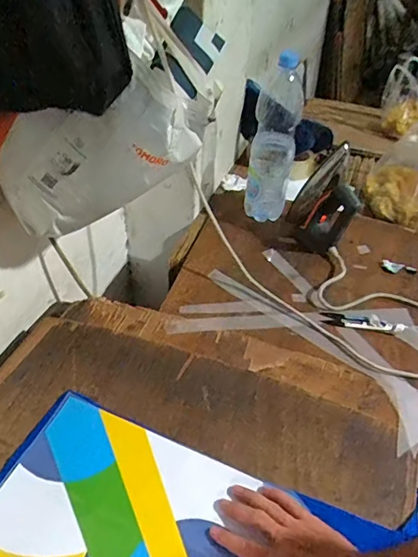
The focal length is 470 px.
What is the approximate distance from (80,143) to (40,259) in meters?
0.333

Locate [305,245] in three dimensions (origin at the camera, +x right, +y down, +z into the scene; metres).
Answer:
(0.209, -0.071, 1.006)

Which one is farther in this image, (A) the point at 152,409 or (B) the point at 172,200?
(B) the point at 172,200

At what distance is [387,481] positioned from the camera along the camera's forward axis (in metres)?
0.620

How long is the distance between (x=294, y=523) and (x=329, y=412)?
18.5 cm

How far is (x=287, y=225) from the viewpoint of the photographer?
1005 mm

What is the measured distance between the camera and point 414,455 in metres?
0.651

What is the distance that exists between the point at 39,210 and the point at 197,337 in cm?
32.1

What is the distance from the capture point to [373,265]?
0.921 meters

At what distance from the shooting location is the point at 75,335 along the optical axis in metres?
0.764

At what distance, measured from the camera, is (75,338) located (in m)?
0.759

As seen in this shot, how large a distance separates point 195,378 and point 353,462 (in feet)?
0.819

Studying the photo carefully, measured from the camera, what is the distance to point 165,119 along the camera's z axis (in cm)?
51.5

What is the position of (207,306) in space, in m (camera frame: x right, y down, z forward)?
(-0.003, 0.051, 0.844)

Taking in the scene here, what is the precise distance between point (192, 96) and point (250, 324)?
407mm

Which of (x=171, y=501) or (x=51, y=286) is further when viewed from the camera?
(x=51, y=286)

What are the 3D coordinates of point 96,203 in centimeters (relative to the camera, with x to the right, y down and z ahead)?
(-14.8, -9.9, 61.2)

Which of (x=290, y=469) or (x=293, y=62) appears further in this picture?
(x=293, y=62)

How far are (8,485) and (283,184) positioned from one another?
0.710m

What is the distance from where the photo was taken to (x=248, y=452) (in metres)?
0.641

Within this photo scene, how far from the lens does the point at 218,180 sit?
3.712 feet

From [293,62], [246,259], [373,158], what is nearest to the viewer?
[293,62]

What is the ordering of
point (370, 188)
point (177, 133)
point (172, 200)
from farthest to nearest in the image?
point (370, 188) → point (172, 200) → point (177, 133)
